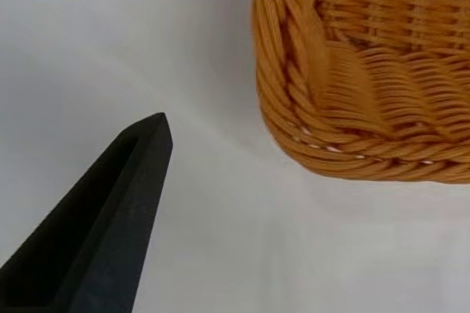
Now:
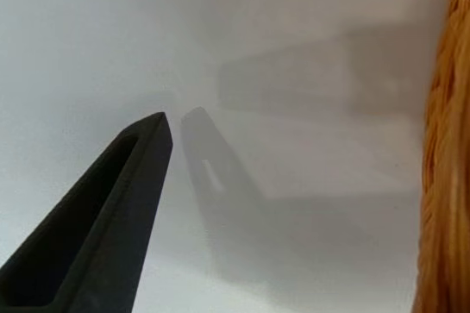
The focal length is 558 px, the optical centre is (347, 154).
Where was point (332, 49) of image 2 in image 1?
out of view
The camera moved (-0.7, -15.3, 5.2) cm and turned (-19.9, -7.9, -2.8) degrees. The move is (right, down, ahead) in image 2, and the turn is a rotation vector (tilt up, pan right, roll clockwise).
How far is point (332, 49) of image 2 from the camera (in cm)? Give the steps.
In image 1: out of view, so can't triangulate
Depth ≈ 14.5 cm
